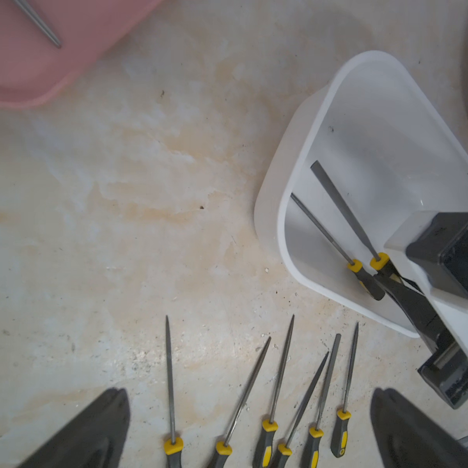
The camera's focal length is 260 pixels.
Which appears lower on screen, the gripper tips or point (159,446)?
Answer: Point (159,446) is lower in the frame.
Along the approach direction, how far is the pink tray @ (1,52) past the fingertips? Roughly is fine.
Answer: The pink tray @ (1,52): 0.11 m.
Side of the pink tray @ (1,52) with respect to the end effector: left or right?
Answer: The answer is left.
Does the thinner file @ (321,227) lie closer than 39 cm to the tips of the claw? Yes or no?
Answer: Yes.
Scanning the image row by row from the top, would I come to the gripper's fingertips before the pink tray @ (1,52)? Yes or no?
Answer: No.
